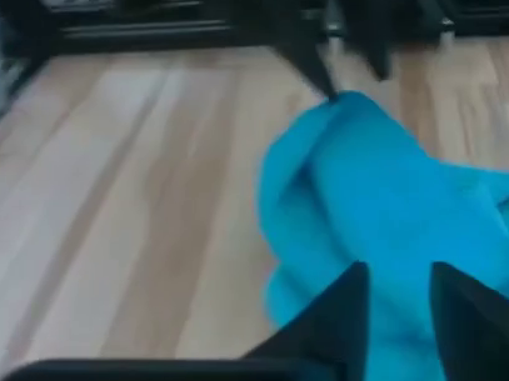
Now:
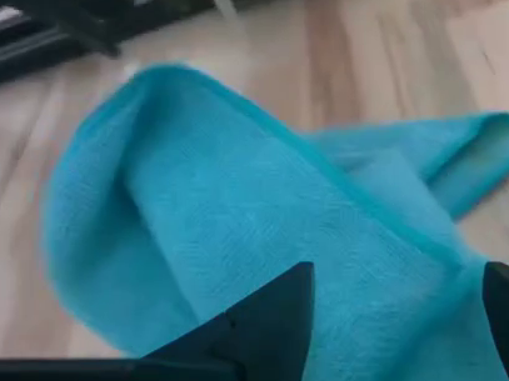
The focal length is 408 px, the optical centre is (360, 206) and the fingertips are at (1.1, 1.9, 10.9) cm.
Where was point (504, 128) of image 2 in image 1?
out of view
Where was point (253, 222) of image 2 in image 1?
[393, 208]
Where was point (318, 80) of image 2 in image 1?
[408, 122]
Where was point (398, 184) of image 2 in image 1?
[485, 206]
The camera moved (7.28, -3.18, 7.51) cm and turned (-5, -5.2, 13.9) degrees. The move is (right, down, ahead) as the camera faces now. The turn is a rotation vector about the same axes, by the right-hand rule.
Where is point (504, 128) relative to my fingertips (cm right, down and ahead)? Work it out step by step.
Same point in image 1: out of view, so can't triangulate
Depth ≈ 18.2 cm
Right of the camera = (x - centre x) · depth / focal length = (504 - 360) · 18.2 / 408 = 6.4 cm
Down from the camera = (y - centre y) · depth / focal length = (128 - 206) · 18.2 / 408 = -3.5 cm
Offset = (right, down, depth) - fingertips = (6.4, -3.5, 18.2) - (1.1, 1.9, 10.9) = (5.3, -5.4, 7.3) cm
Between the fingers? no
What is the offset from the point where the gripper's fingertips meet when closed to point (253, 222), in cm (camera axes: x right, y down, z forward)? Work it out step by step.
Same point in image 1: (393, 208)
Lens distortion: small
With the camera's turn undone = (393, 208) rotated by (5, 5.2, -13.9) degrees = (426, 160)
Disparity in x = 426 - 253 = 173 px
Pixels from centre = 426 - 360 = 66 px
Depth = (focal length · move right - pixels from centre · move ahead) / disparity = (408 · 7.28 - 66 · 7.51) / 173 = (2970.24 - 495.66) / 173 = 2474.58 / 173 = 14.3 cm
Right of the camera = (x - centre x) · depth / focal length = (253 - 360) · 14.3 / 408 = -3.8 cm
Down from the camera = (y - centre y) · depth / focal length = (222 - 206) · 14.3 / 408 = 0.6 cm
Offset = (right, down, depth) - fingertips = (-3.8, 0.6, 14.3) - (1.1, 1.9, 10.9) = (-4.9, -1.3, 3.4) cm
Between the fingers? no
